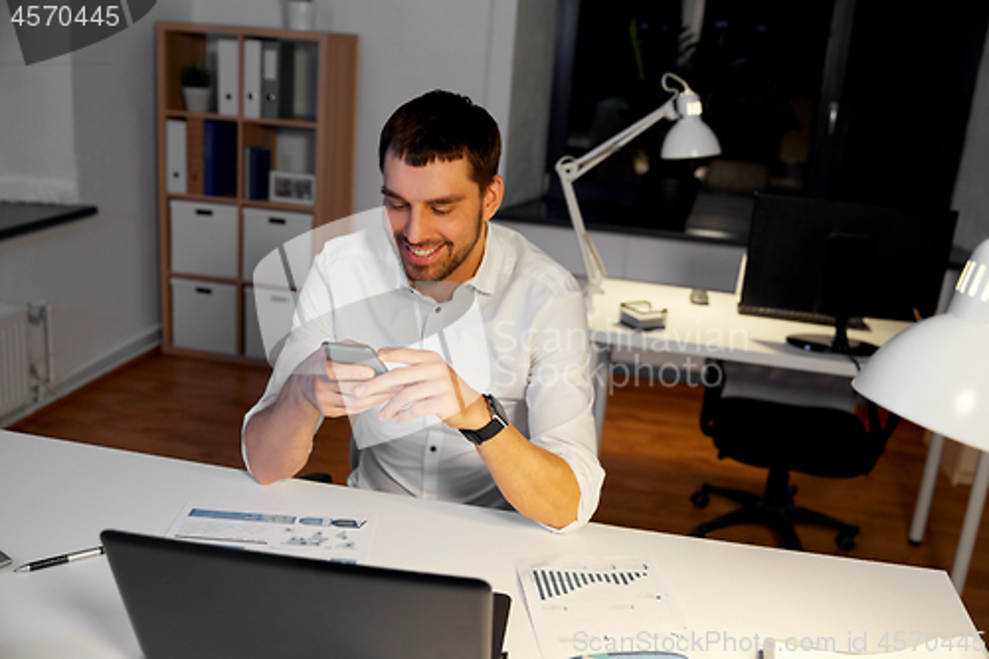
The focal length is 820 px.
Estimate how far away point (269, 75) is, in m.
3.62
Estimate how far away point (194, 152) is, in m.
3.72
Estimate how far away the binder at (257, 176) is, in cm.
375.1
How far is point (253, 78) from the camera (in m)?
3.61
